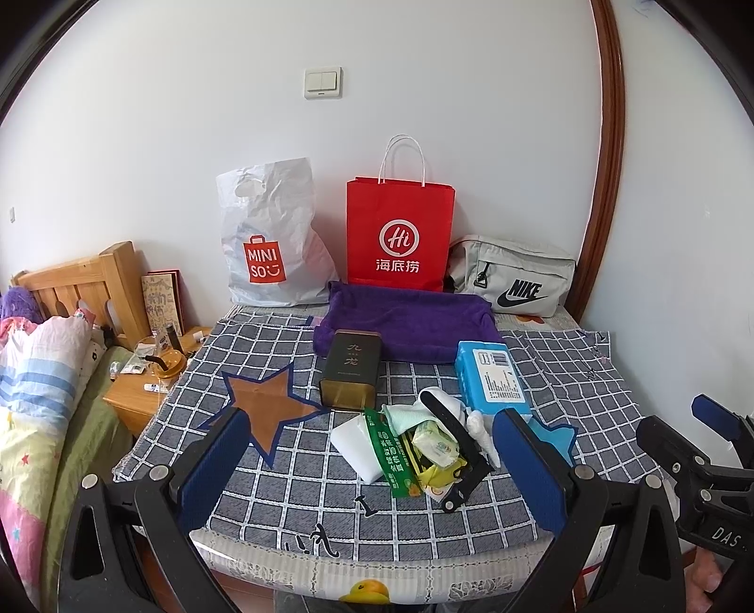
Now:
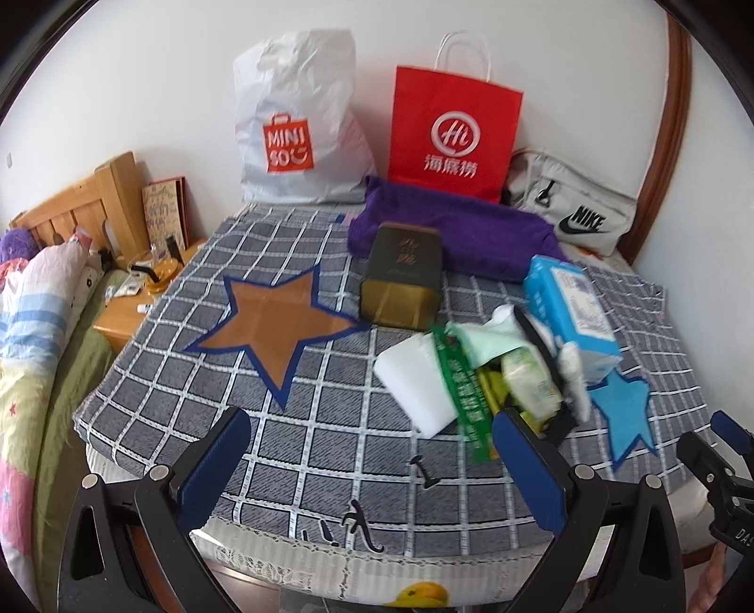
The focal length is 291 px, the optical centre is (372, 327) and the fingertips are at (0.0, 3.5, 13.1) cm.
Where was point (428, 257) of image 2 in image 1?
[367, 358]
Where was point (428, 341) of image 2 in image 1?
[363, 420]
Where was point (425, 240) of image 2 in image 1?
[368, 343]
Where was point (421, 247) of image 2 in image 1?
[363, 350]
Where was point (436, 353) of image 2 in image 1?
[368, 429]
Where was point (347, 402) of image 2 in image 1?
[313, 462]
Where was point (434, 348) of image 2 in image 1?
[367, 425]
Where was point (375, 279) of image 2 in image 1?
[329, 379]
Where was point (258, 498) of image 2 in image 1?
[255, 523]
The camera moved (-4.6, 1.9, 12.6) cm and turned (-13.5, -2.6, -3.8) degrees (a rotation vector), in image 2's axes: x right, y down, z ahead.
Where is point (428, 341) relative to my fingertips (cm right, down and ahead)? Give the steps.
Match in image 1: (363, 420)
Lens distortion: small
With the camera's turn undone = (363, 420) rotated by (13.5, 2.6, 3.8) degrees = (373, 348)
Disparity in x = 373 - 428 = -55 px
Pixels from centre = 373 - 372 = 1 px
Depth = (focal length × move right - pixels from centre × move ahead) / disparity = (291 × (-4.6) - 1 × 12.6) / (-55) = (-1338.6 - 12.6) / (-55) = -1351.2 / (-55) = 24.6 cm
Right of the camera = (x - centre x) × depth / focal length = (428 - 372) × 24.6 / 291 = 4.7 cm
Down from the camera = (y - centre y) × depth / focal length = (341 - 327) × 24.6 / 291 = 1.2 cm
From the fingertips = (right, down, depth) - fingertips = (4.7, 1.2, 24.6) - (0.0, 3.5, 13.1) = (4.7, -2.3, 11.5) cm
Between the fingers? no
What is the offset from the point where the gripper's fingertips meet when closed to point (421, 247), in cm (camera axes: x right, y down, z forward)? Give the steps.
Match in image 1: (363, 350)
Lens distortion: small
With the camera's turn undone = (363, 350) rotated by (13.5, 2.6, 3.8) degrees = (377, 281)
Disparity in x = 377 - 421 = -44 px
Pixels from centre = 377 - 372 = 5 px
Depth = (focal length × move right - pixels from centre × move ahead) / disparity = (291 × (-4.6) - 5 × 12.6) / (-44) = (-1338.6 - 63) / (-44) = -1401.6 / (-44) = 31.9 cm
Right of the camera ≈ 5.6 cm
Down from the camera ≈ -9.1 cm
From the fingertips = (right, down, depth) - fingertips = (5.6, -9.1, 31.9) - (0.0, 3.5, 13.1) = (5.6, -12.6, 18.8) cm
Between the fingers? no
